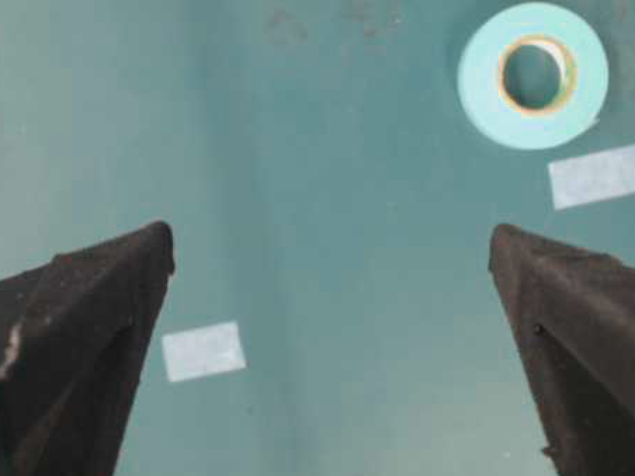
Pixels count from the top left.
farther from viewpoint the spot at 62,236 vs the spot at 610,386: The spot at 62,236.
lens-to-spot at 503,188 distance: 342 mm.
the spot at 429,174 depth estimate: 341 mm.
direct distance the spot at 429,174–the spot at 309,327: 73 mm.
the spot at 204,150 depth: 337 mm.
